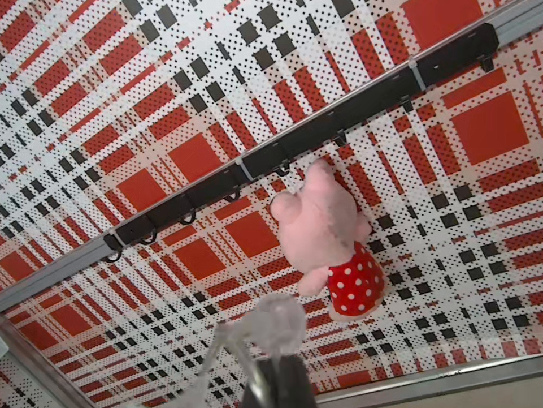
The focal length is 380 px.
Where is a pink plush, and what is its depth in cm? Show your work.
Position in the image: (324, 231)
Edges: (304, 180), (356, 319)
Span in the image = √((356 - 304)² + (319 - 180)²) = 148 px
True span ≈ 18.4 cm
Distance = focal length · true span / span in the image = 380 · 18.4 / 148 = 47.2 cm
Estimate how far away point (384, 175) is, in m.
0.52
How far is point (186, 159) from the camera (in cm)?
56.1
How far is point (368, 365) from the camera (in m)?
0.71
